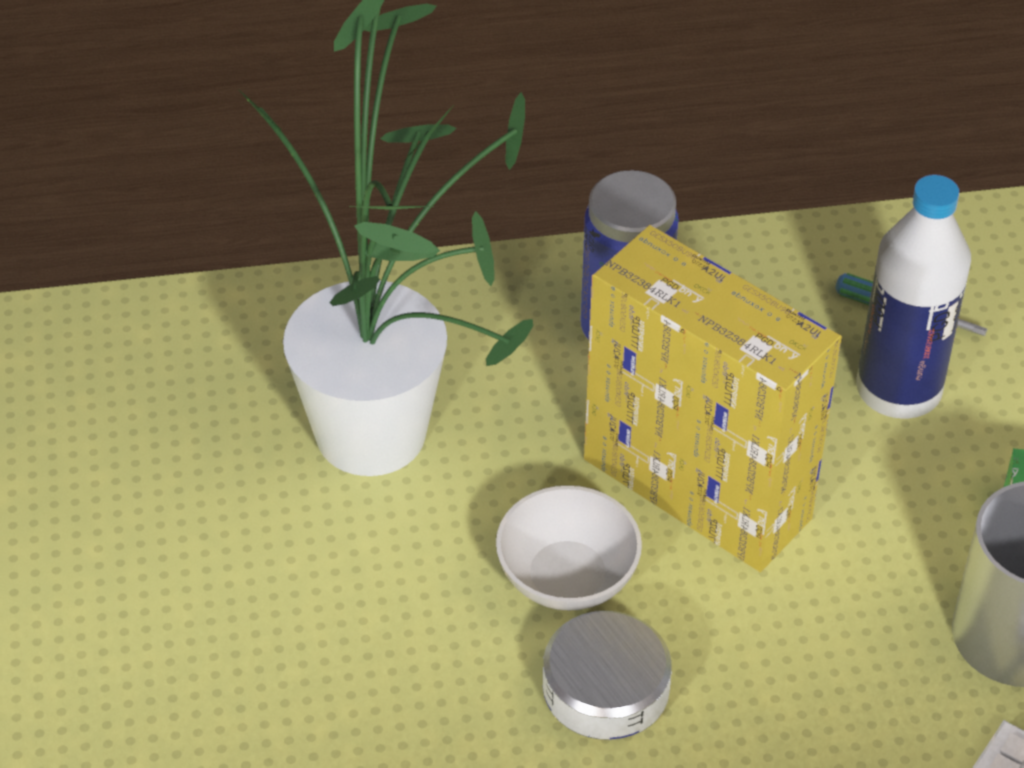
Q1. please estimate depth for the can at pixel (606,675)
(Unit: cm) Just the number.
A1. 160

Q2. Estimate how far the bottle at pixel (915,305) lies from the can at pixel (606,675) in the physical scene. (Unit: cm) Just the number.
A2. 35

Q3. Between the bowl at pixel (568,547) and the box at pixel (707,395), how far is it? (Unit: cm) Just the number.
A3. 17

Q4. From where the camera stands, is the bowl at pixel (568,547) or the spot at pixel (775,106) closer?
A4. bowl at pixel (568,547)

